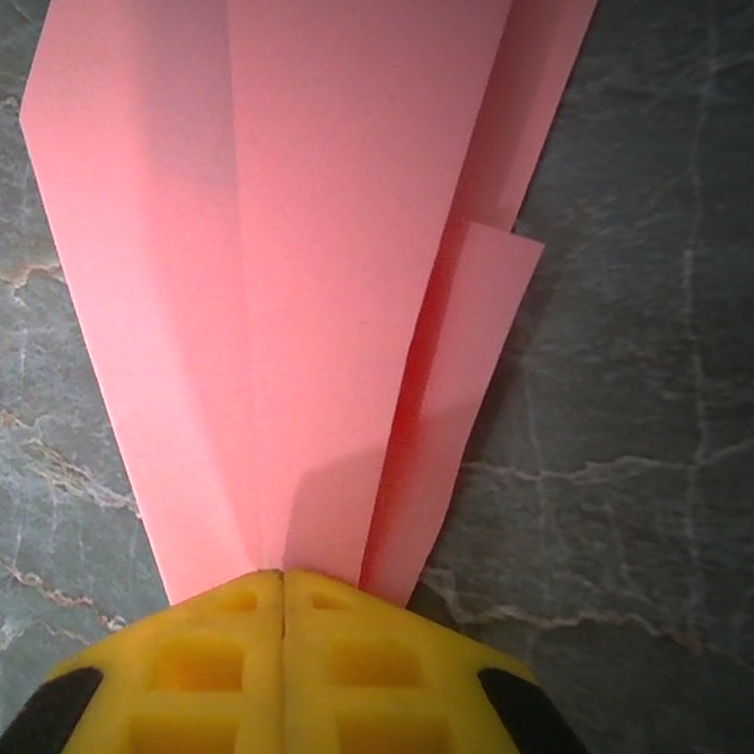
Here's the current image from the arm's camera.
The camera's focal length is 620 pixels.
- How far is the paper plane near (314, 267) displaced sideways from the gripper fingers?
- Right by 0.003 m.
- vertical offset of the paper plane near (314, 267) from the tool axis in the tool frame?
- Up by 0.047 m.
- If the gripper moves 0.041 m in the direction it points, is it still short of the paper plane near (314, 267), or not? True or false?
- False.
